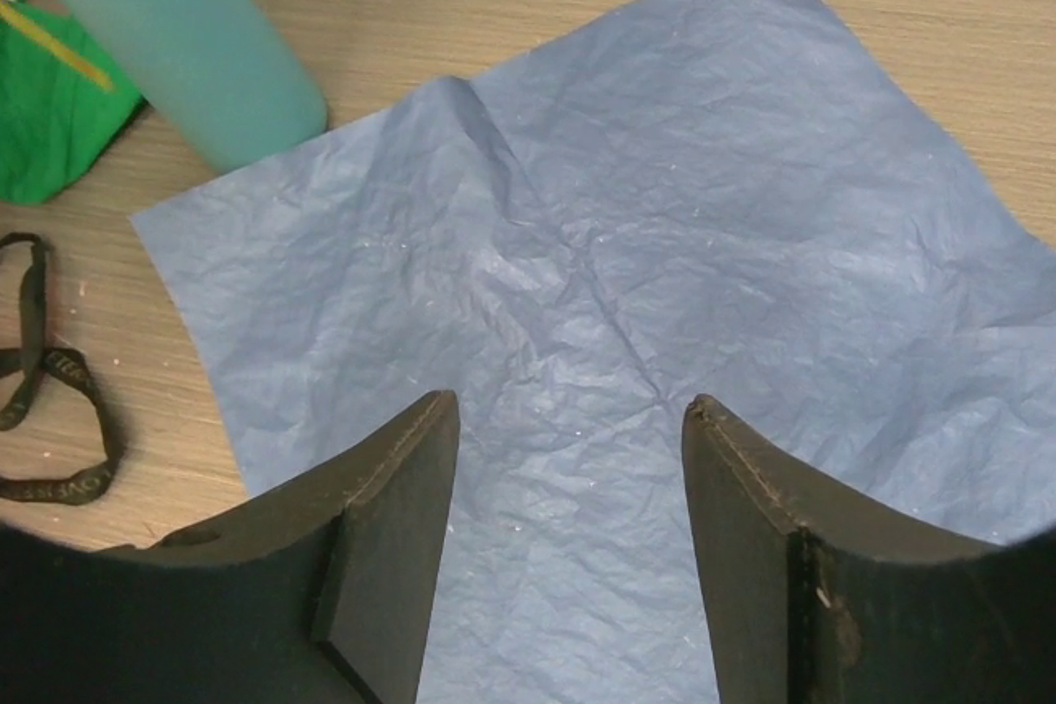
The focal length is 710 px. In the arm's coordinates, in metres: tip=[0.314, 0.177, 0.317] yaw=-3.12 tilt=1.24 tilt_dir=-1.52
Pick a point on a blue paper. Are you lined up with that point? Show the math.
Blue paper: pixel (656, 218)
Where the gripper would land if lowered straight down: (610, 531)
Error right in the image ≈ 0.038 m
Error up in the image ≈ 0.209 m
Image right, in the arm's axes = (cos(yaw), sin(yaw)) = (cos(-3.12), sin(-3.12)) = (-1.000, -0.022)
Image up, in the arm's axes = (-sin(yaw), cos(yaw)) = (0.022, -1.000)
Move = error right × image right + error up × image up = 0.038 × (-1.000, -0.022) + 0.209 × (0.022, -1.000) = (-0.033, -0.210) m
Target = tip + move = (0.314, 0.177) + (-0.033, -0.210) = (0.281, -0.033) m
Length of the move = √((-0.033)² + (-0.210)²) = 0.213 m
Lined up (within 0.02 m)? 0.213 ≥ 0.02, so no
